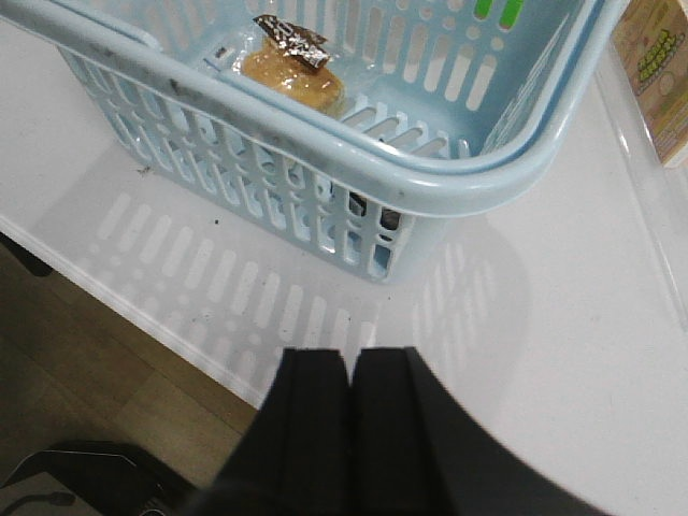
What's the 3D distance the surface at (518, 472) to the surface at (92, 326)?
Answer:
Just about 127.3 cm.
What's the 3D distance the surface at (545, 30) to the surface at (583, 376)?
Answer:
Just about 23.1 cm.
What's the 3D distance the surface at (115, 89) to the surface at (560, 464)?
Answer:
Just about 35.8 cm.
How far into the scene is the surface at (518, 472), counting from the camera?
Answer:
7.2 cm.
